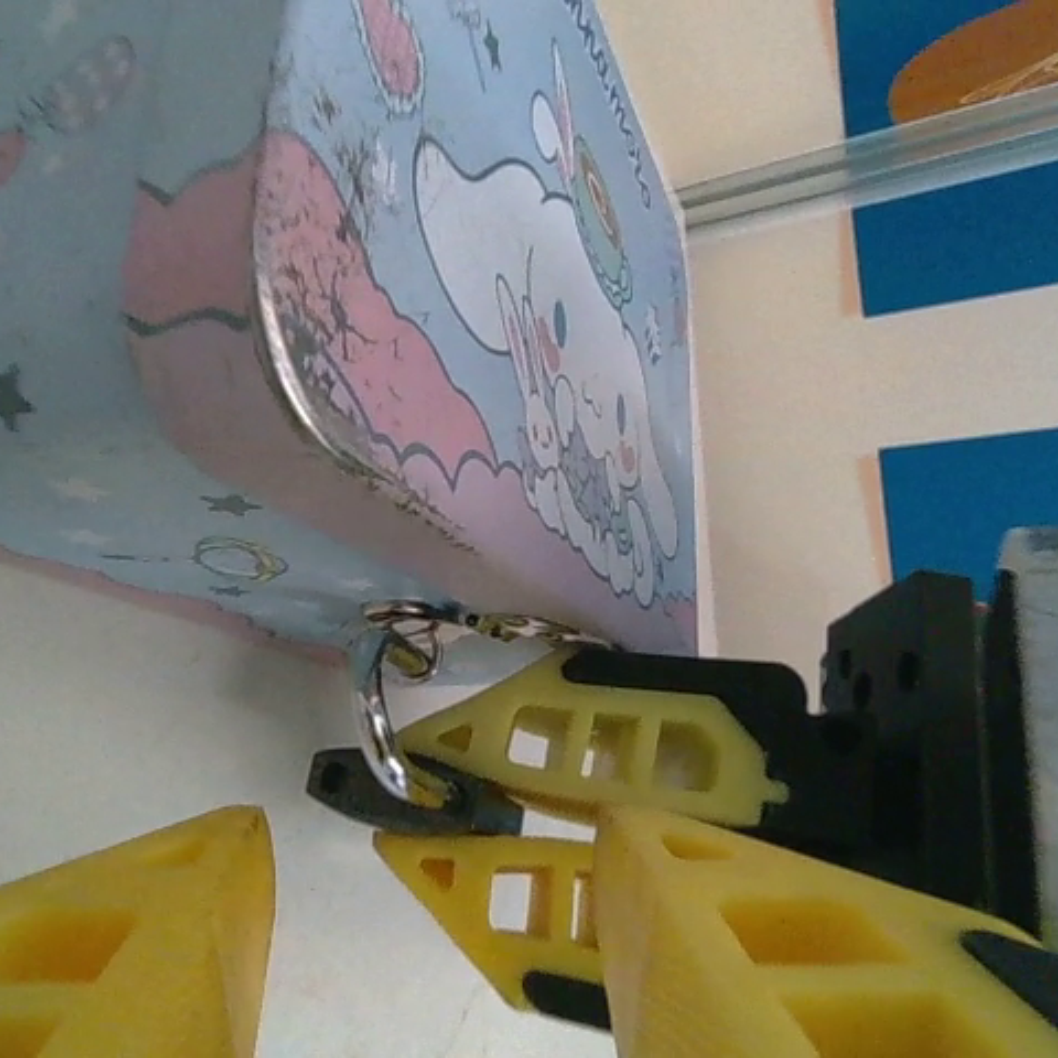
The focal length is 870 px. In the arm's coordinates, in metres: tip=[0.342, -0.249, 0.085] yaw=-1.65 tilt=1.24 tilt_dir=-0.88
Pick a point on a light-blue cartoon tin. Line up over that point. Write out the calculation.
Light-blue cartoon tin: at (439, 287)
Spot straight below the gripper: (2, 833)
Error right in the image ≈ -0.010 m (as if seen from straight overhead; perspective puts the point's pixel right of the landing spot)
Error up in the image ≈ 0.060 m
Image right, in the arm's axes = (cos(yaw), sin(yaw)) = (cos(-1.65), sin(-1.65)) = (-0.079, -0.997)
Image up, in the arm's axes = (-sin(yaw), cos(yaw)) = (0.997, -0.079)
Move = error right × image right + error up × image up = -0.010 × (-0.079, -0.997) + 0.060 × (0.997, -0.079) = (0.061, 0.005) m
Target = tip + move = (0.342, -0.249) + (0.061, 0.005) = (0.403, -0.244) m
Length of the move = √(0.061² + 0.005²) = 0.061 m
Lined up already (within 0.02 m)? 0.061 ≥ 0.02, so no
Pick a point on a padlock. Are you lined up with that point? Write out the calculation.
Padlock: at (373, 790)
Spot straight below the gripper: (2, 833)
Error right in the image ≈ 0.042 m
Error up in the image ≈ 0.004 m
Image right, in the arm's axes = (cos(yaw), sin(yaw)) = (cos(-1.65), sin(-1.65)) = (-0.079, -0.997)
Image up, in the arm's axes = (-sin(yaw), cos(yaw)) = (0.997, -0.079)
Move = error right × image right + error up × image up = 0.042 × (-0.079, -0.997) + 0.004 × (0.997, -0.079) = (0.001, -0.042) m
Target = tip + move = (0.342, -0.249) + (0.001, -0.042) = (0.343, -0.291) m
Length of the move = √(0.001² + (-0.042)²) = 0.042 m
Lined up (within 0.02 m)? 0.042 ≥ 0.02, so no
